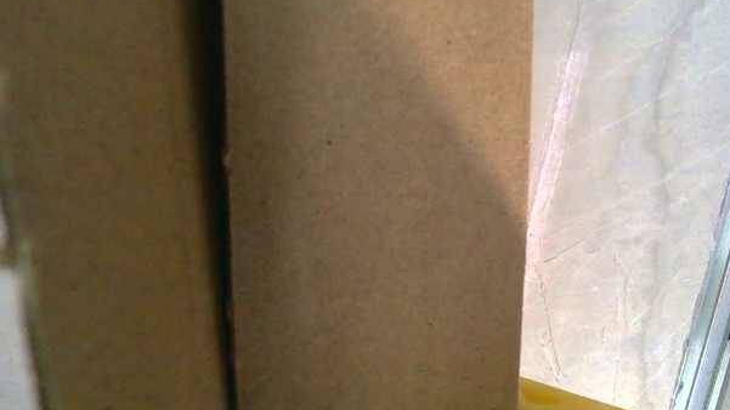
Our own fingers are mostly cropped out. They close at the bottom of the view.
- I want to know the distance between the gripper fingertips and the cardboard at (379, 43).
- Approximately 2.7 inches.
